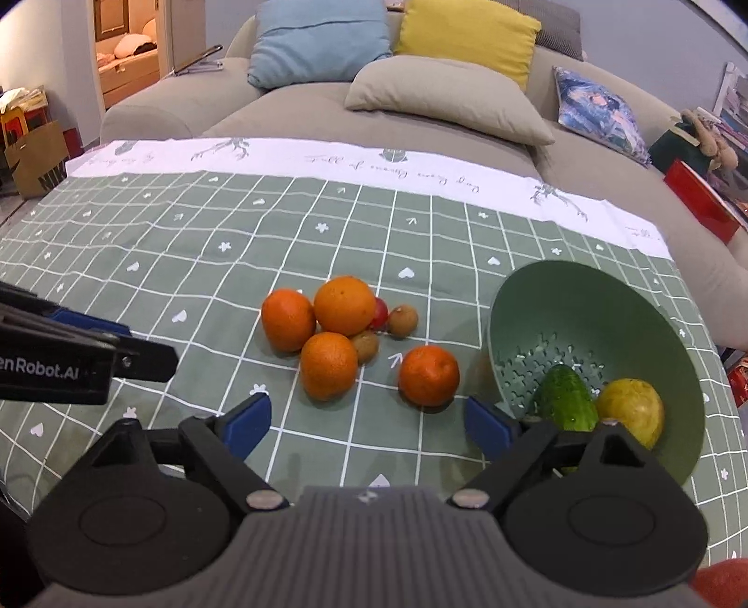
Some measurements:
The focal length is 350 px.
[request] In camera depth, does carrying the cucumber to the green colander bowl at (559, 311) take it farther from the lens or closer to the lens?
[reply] Farther
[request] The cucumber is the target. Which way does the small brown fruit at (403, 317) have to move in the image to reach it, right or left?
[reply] Right
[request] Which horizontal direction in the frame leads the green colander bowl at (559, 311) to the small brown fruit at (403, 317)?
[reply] Left
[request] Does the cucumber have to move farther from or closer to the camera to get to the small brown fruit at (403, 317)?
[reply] Farther
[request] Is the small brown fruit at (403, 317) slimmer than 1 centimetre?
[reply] No
